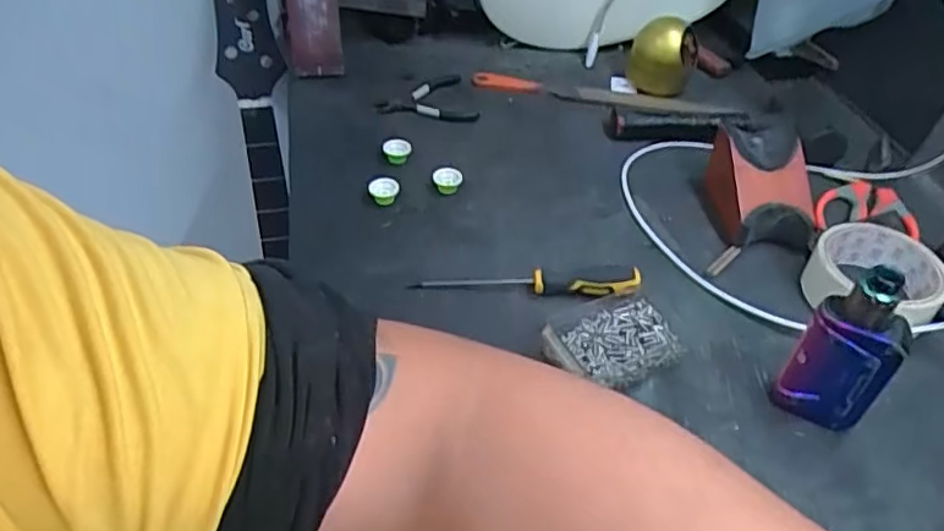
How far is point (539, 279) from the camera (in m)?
0.508
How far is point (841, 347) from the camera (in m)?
0.401
